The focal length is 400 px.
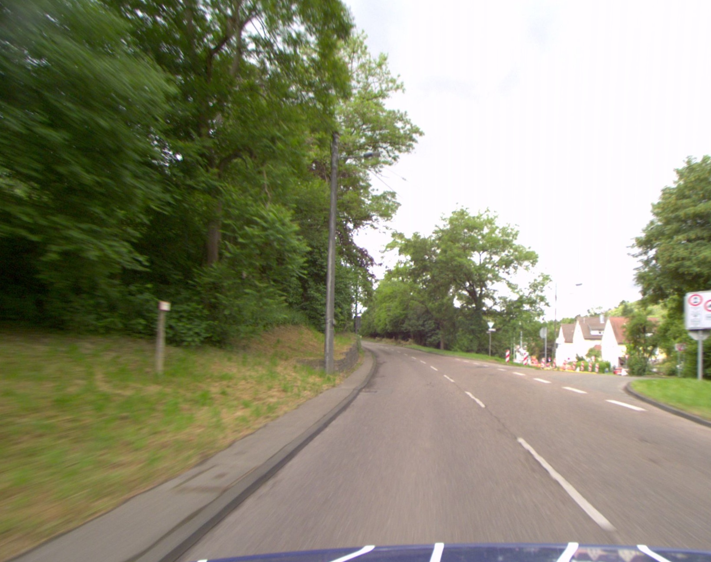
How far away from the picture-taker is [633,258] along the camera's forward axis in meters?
27.1

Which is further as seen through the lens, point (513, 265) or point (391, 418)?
point (513, 265)

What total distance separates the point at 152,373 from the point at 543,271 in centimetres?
3665

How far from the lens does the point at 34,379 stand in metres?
7.82

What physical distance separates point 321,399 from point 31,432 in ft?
20.1

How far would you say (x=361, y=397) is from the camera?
39.5 ft

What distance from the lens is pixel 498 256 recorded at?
34601 millimetres

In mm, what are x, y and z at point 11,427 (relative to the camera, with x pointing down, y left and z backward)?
(1945, 4295, -5933)

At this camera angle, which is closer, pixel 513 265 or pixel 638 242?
pixel 638 242

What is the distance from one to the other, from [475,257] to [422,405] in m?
34.2

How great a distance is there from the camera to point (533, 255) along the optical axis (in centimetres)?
3944

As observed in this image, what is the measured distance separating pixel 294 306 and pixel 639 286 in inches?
1001

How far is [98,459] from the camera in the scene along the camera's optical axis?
523 cm

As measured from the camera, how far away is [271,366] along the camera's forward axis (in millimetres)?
14320

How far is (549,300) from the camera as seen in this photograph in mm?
35878

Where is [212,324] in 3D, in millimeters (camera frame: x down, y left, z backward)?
(1636, 4810, -15349)

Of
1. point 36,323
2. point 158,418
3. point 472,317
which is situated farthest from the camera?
point 472,317

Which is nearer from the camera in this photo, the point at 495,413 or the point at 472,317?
the point at 495,413

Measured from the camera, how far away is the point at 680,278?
71.9 feet

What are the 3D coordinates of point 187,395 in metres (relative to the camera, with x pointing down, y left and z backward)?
(2.61, 3.61, -9.56)

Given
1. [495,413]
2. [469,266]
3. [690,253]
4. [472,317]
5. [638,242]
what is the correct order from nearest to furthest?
[495,413] → [690,253] → [638,242] → [469,266] → [472,317]

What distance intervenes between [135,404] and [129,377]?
2.06 metres

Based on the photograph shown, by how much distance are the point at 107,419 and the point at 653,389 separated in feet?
47.2
